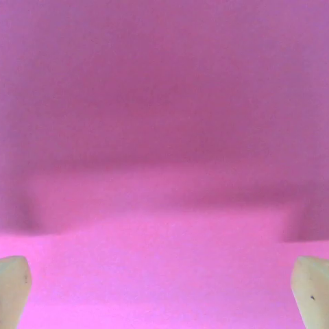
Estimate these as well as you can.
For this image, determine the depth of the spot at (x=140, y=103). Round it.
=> around 9cm
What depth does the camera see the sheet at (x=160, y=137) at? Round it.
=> around 9cm
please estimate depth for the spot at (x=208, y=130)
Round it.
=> around 9cm
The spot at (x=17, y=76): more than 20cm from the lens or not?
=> no
